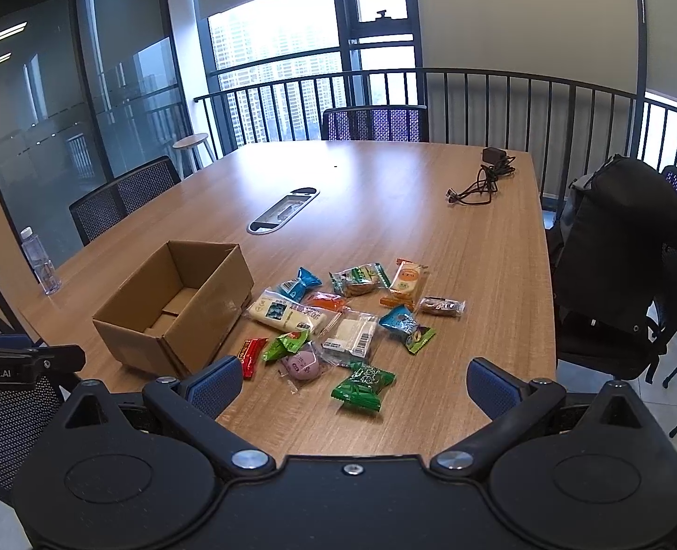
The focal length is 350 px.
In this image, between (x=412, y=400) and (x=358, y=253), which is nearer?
(x=412, y=400)

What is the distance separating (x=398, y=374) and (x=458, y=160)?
31.40 inches

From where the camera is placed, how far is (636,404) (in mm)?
60

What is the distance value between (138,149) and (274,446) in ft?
8.421

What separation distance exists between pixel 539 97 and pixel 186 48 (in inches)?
100.16

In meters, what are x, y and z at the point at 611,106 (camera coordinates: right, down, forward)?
(1.406, -0.890, 1.245)

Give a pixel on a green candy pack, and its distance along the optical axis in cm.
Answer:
(362, 385), 36.1 cm

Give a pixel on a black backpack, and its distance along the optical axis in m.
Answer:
(620, 246), 0.563 m

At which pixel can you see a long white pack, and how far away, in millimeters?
[287,315], 476 millimeters

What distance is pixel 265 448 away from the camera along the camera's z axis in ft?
1.109

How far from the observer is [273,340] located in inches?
18.69

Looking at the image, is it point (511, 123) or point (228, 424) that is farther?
point (511, 123)

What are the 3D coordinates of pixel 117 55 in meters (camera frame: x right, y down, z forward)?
(-1.581, -1.542, 1.734)

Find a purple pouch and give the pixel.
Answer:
(304, 365)

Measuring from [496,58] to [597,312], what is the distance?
1.533 meters

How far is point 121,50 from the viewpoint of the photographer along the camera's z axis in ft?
5.721

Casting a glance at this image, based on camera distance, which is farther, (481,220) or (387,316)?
(481,220)

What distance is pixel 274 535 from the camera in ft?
0.129

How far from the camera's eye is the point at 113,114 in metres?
1.884

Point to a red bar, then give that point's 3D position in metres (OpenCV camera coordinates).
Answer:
(252, 354), at (-0.112, 0.103, 0.437)

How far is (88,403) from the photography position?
0.233 ft

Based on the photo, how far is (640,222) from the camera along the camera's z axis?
1.655ft
